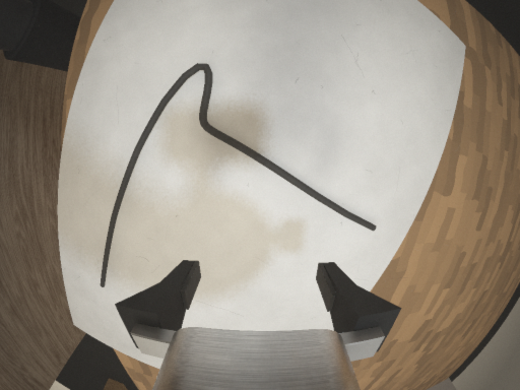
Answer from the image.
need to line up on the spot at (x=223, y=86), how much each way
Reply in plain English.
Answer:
About 2.5 cm left and 10.3 cm up.
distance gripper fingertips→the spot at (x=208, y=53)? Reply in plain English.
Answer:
It measures 15.2 cm.
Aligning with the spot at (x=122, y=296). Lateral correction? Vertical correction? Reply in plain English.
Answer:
15.5 cm left and 9.5 cm down to line up with the spot at (x=122, y=296).
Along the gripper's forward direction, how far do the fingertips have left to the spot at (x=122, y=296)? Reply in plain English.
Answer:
Roughly 6.4 cm ahead of the tips.
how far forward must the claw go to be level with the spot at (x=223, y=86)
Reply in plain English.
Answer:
Roughly 6.6 cm ahead of the tips.
